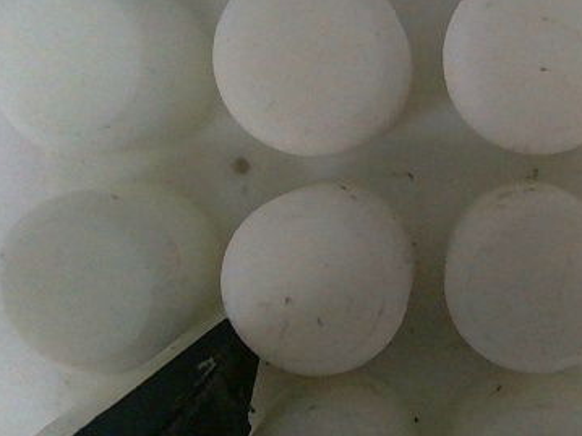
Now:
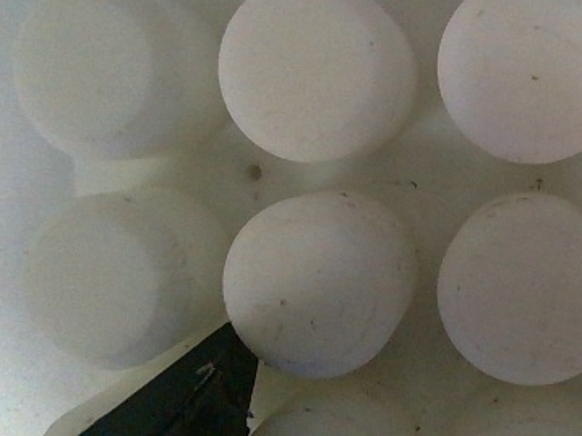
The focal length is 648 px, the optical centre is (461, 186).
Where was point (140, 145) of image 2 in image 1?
moved
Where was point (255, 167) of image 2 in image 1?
moved
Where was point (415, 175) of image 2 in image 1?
moved
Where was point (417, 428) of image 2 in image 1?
moved
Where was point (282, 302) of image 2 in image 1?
moved
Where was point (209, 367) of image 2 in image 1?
on the gripper
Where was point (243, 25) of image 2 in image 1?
moved
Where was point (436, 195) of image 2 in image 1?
moved
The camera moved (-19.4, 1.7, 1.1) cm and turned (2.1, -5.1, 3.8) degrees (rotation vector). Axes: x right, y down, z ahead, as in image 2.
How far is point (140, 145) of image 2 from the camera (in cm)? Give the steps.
Match in image 1: it moved, so can't triangulate
Depth: about 9.0 cm
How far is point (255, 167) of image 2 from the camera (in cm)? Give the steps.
Match in image 1: it moved, so can't triangulate
Depth: about 10.1 cm
